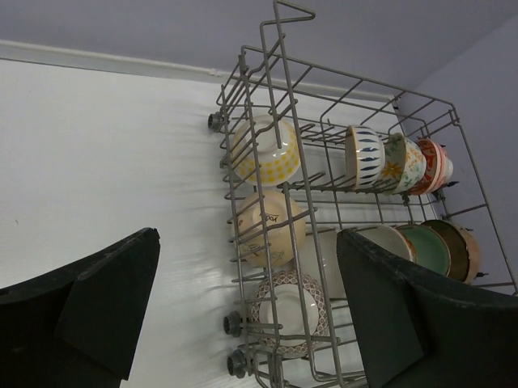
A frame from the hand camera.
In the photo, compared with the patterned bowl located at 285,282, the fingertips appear higher.
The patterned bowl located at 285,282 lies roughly 11.1 in from the fingertips.
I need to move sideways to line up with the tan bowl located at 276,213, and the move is 1.0 in to the right.
